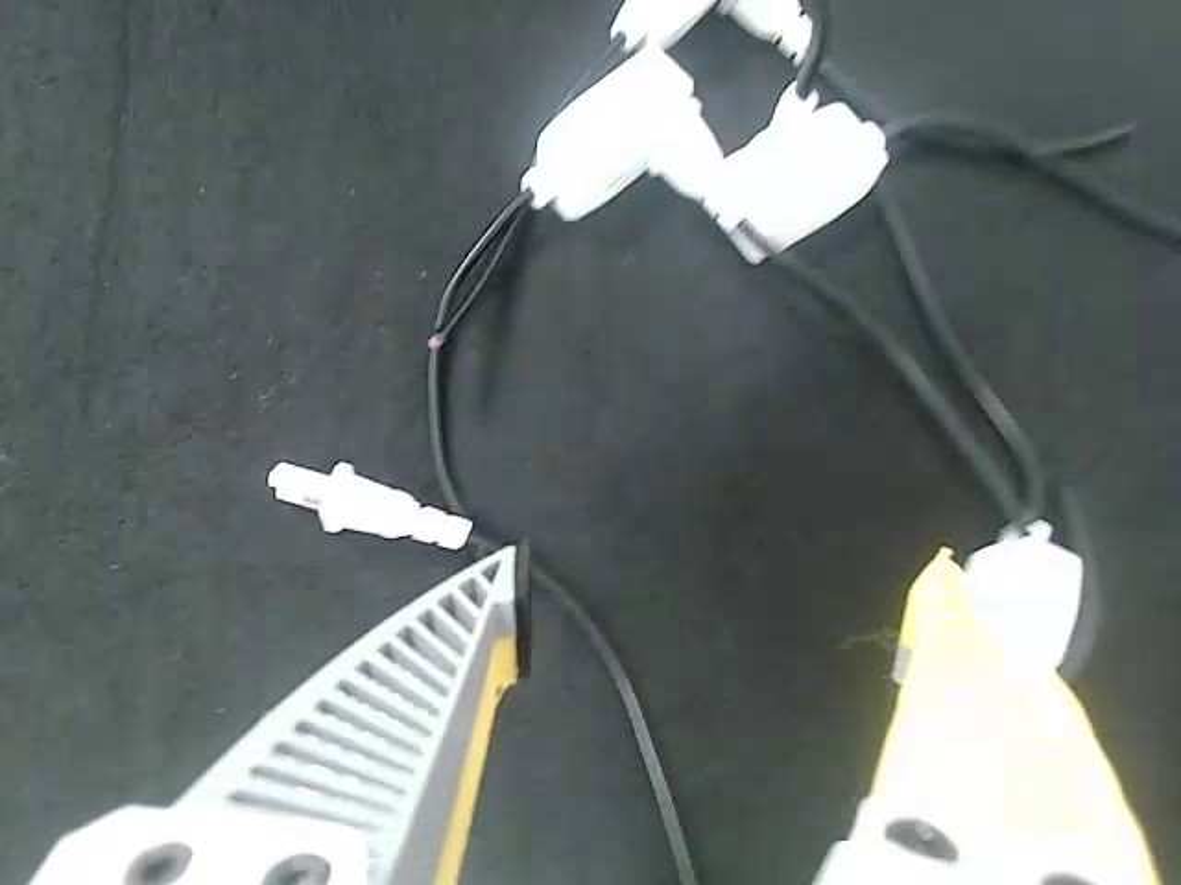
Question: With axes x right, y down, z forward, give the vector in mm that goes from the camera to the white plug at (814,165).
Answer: [75, -82, 259]

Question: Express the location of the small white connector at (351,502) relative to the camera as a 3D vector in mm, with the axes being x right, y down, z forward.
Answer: [-58, 19, 223]

